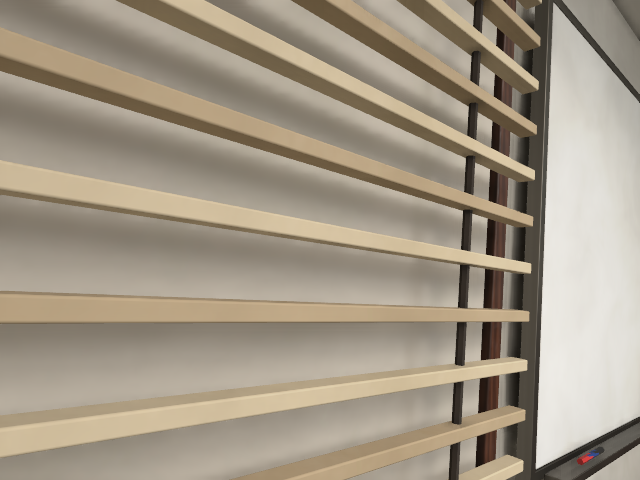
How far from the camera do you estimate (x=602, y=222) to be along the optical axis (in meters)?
1.53

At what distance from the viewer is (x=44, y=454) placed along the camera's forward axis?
0.42m

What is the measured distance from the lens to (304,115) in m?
0.63

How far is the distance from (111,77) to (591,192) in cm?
152.3

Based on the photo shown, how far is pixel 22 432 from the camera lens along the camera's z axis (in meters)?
0.33

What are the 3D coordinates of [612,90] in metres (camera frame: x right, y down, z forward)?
(1.065, -0.544, 1.620)

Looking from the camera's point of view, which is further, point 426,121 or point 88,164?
point 426,121

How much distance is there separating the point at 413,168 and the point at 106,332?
0.56m

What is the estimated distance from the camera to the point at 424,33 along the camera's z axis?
2.701ft

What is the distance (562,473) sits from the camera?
3.942 feet

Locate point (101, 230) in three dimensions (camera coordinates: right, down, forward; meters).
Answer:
(-0.222, -0.010, 0.452)

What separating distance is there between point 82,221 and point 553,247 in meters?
1.21

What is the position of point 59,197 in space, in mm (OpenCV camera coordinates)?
(-204, -33, 348)

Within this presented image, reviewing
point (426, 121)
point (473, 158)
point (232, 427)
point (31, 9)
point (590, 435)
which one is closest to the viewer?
point (31, 9)

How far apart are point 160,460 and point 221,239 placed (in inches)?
10.01

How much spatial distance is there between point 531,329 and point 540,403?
0.20 m

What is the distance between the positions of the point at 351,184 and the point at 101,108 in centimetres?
36.4

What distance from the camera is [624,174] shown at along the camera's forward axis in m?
1.71

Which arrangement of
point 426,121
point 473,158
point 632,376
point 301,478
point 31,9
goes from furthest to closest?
point 632,376 > point 473,158 > point 426,121 > point 301,478 > point 31,9

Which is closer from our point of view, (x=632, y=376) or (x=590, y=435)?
(x=590, y=435)

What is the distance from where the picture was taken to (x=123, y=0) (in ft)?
1.34

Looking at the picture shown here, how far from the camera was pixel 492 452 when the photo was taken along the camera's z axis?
0.95 meters

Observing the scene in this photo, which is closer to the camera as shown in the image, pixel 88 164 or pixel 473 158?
pixel 88 164
